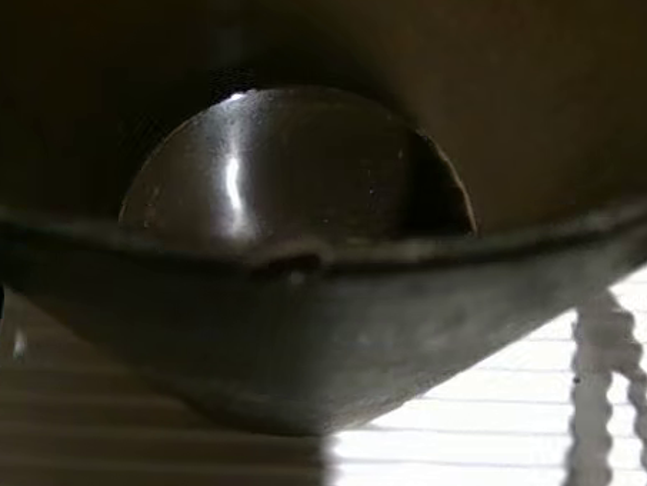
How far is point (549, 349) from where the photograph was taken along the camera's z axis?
5.95 inches

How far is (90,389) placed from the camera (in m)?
0.14

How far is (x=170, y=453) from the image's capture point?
142 mm

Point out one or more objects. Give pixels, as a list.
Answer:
- dark cup [313, 50]

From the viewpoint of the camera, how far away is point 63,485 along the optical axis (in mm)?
139

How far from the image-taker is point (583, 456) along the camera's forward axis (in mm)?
144

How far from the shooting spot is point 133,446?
14.2 cm

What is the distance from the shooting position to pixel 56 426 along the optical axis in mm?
143

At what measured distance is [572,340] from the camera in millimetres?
152

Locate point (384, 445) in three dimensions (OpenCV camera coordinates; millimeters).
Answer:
(9, 32, 144)
